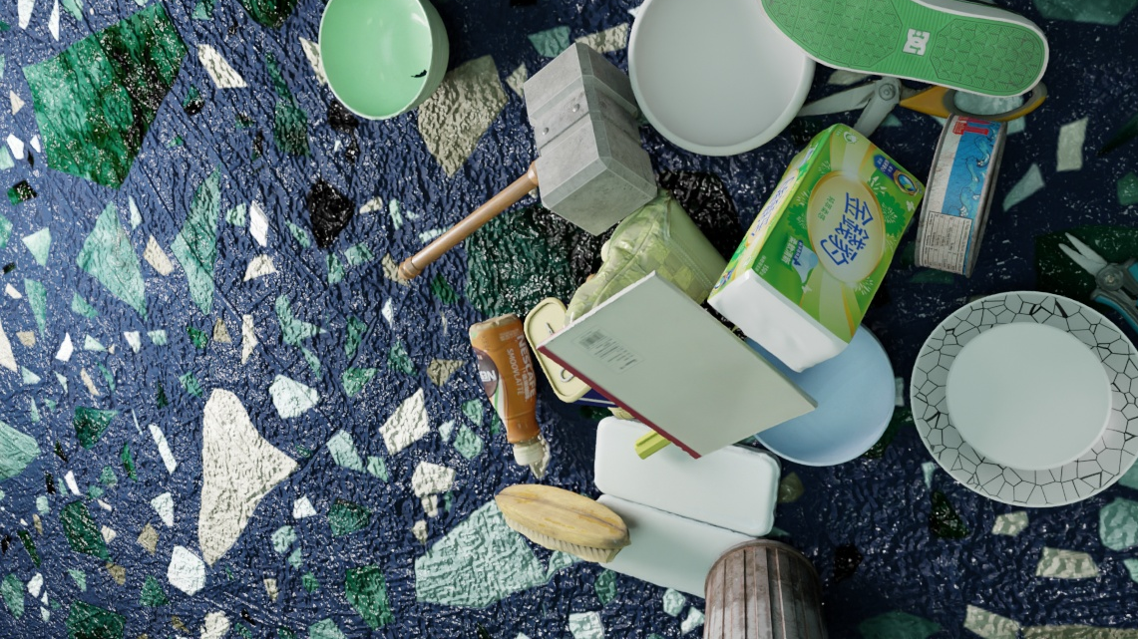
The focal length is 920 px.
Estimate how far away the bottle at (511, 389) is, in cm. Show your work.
Endpoints: (493, 317), (532, 465)
Physical span ~ 17.1 cm
Span in the image = sqrt((532 - 493)**2 + (465 - 317)**2) = 153 px
Depth = focal length * physical span / span in the image = 920 * 17.1 / 153 = 102.8 cm
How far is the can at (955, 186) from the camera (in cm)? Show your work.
Endpoints: (977, 119), (940, 270)
Physical span ~ 12.8 cm
Span in the image = sqrt((977 - 940)**2 + (270 - 119)**2) = 155 px
Depth = focal length * physical span / span in the image = 920 * 12.8 / 155 = 76.0 cm
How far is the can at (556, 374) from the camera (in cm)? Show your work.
Endpoints: (555, 297), (627, 419)
Physical span ~ 14.5 cm
Span in the image = sqrt((627 - 555)**2 + (419 - 297)**2) = 142 px
Depth = focal length * physical span / span in the image = 920 * 14.5 / 142 = 93.9 cm
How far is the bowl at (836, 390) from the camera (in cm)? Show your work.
Endpoints: (751, 346), (883, 347)
Physical span ~ 12.4 cm
Span in the image = sqrt((883 - 751)**2 + (347 - 346)**2) = 132 px
Depth = focal length * physical span / span in the image = 920 * 12.4 / 132 = 86.4 cm
